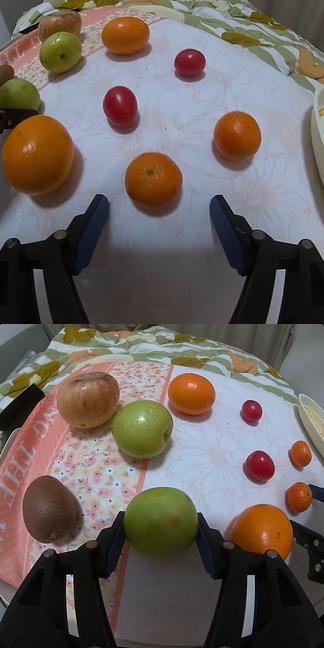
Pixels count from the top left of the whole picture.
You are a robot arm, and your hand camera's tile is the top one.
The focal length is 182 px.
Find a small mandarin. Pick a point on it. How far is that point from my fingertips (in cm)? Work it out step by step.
Where the fingertips would meet: at (159, 202), depth ≈ 12.9 cm
Small mandarin: at (154, 180), depth ≈ 9.8 cm
Ahead = object depth − fingertip depth = 9.8 − 12.9 = -3.1 cm
Right of the fingertips ≈ -0.3 cm
Down from the fingertips ≈ -2.1 cm
Total distance = √(ahead² + right² + down²) = √((-3.1)² + (-0.3)² + (-2.1)²) = 3.8 cm
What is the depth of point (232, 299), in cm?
8.6
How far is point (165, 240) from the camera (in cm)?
10.8
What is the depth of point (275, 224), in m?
0.109
